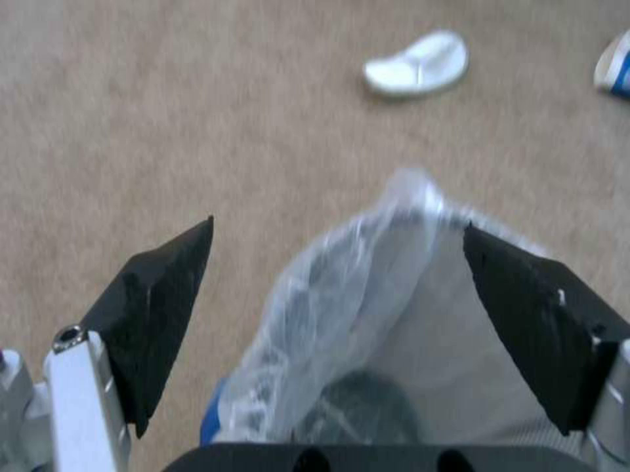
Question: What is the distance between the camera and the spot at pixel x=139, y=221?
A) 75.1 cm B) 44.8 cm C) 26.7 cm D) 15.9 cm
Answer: B

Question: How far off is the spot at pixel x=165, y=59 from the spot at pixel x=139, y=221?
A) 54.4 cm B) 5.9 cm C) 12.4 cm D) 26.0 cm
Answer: D

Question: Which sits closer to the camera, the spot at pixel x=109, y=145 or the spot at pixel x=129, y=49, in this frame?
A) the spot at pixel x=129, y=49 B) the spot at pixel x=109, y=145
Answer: B

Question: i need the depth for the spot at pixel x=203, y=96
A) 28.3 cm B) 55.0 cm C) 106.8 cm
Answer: B

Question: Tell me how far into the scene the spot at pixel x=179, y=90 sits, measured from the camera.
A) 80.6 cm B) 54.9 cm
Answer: B

